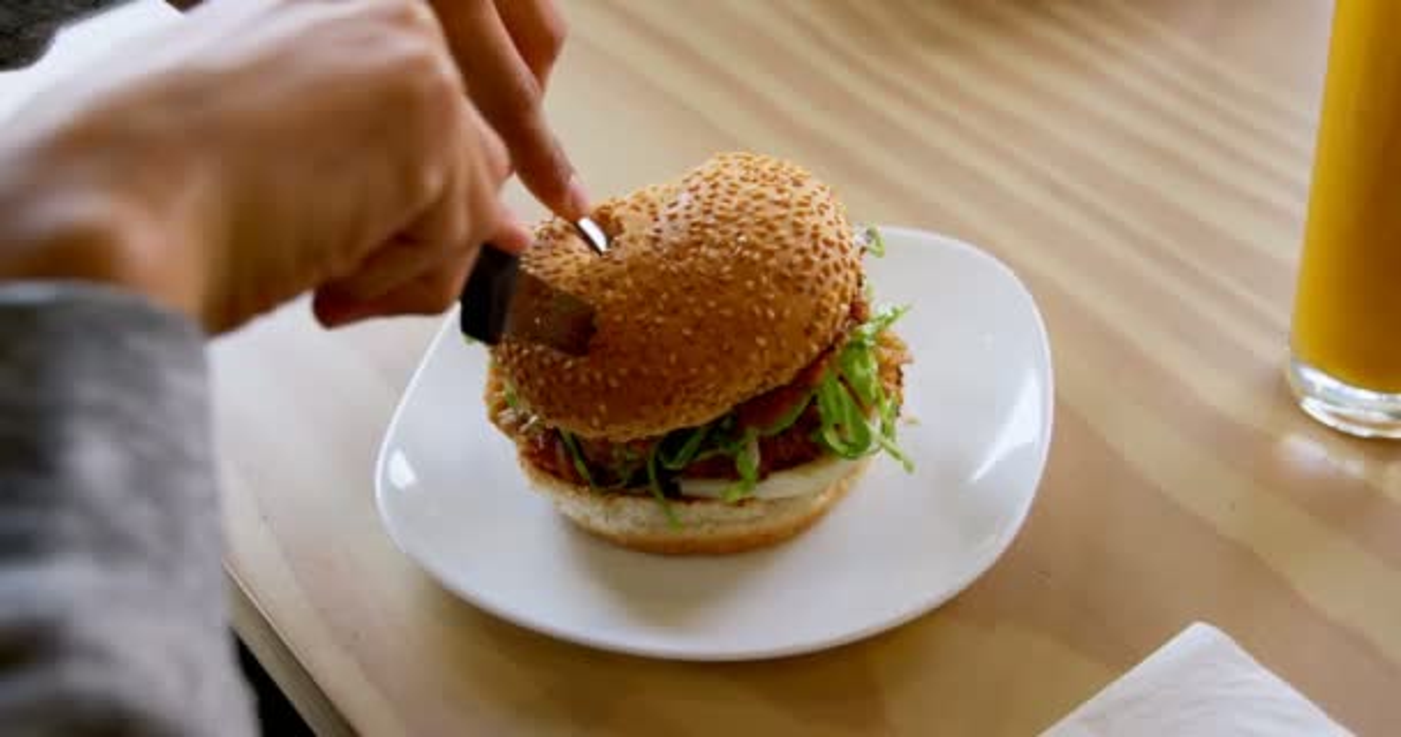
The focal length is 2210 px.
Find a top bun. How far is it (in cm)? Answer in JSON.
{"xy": [692, 298], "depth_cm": 64.3}
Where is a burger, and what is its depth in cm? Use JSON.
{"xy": [708, 365], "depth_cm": 63.8}
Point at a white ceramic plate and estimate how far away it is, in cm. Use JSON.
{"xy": [791, 579], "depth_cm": 64.9}
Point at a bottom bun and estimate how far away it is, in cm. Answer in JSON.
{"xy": [692, 517], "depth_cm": 66.2}
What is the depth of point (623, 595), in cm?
65.0
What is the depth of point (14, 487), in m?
0.42
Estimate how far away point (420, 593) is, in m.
0.66
